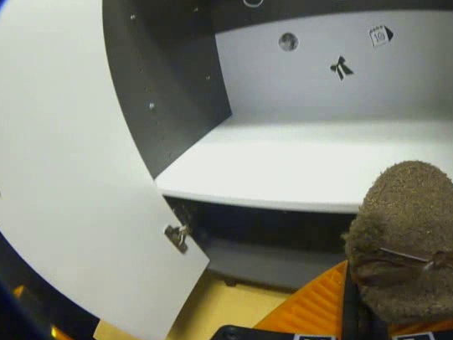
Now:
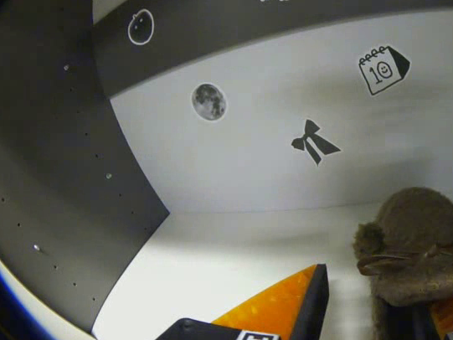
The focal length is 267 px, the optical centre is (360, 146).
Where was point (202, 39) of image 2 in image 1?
[292, 10]
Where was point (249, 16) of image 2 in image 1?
[318, 3]
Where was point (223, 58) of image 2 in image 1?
[300, 21]
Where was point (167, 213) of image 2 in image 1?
[232, 113]
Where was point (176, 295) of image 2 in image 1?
[245, 140]
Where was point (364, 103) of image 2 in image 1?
[370, 51]
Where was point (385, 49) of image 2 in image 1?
[383, 26]
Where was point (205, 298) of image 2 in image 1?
[266, 139]
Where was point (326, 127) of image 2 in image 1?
[349, 61]
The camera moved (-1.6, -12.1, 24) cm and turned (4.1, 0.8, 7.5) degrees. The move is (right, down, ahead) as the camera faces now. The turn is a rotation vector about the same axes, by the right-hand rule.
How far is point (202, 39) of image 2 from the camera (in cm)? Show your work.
Same point in image 1: (292, 10)
Lens distortion: too large to triangulate
Estimated depth ≈ 20.4 cm
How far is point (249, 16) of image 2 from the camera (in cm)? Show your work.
Same point in image 1: (318, 3)
Lens distortion: too large to triangulate
Estimated depth ≈ 19.6 cm
